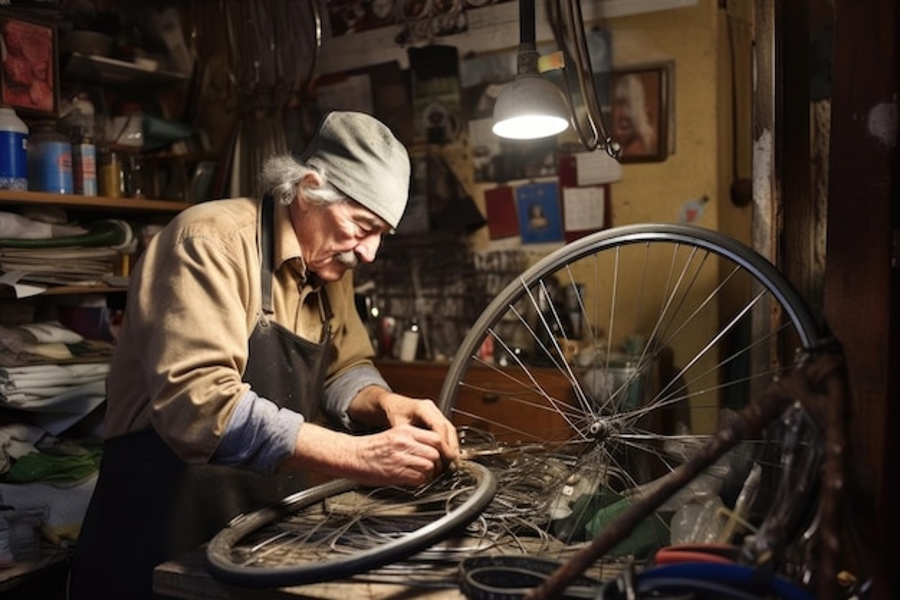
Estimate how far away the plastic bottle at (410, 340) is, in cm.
336.9
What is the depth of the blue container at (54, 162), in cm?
302.9
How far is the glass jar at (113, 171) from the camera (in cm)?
327.5
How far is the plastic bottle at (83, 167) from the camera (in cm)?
314.1
